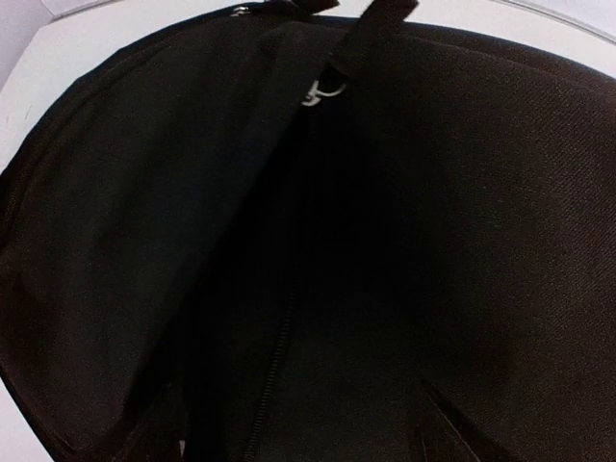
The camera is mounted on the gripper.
The depth of the spot at pixel (74, 143) is 15 cm.
The depth of the spot at pixel (147, 153) is 14 cm.
Looking through the camera, the spot at pixel (160, 415) is about 8 cm away.
The nearer to the camera, of the spot at pixel (112, 224) and the spot at pixel (49, 57), is the spot at pixel (112, 224).
The distance of the spot at pixel (160, 415) from the spot at pixel (147, 153) is about 11 cm.
Seen from the camera, the spot at pixel (114, 38) lies further off than the spot at pixel (412, 427) by about 23 cm.
